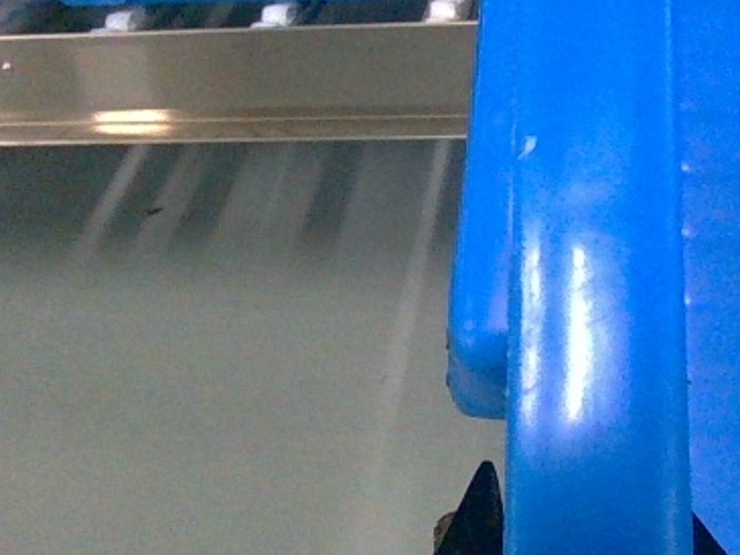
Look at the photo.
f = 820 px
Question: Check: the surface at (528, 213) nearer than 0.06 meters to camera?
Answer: no

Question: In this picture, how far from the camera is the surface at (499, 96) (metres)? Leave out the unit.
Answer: 0.081

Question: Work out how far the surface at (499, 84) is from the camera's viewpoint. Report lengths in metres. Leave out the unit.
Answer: 0.081

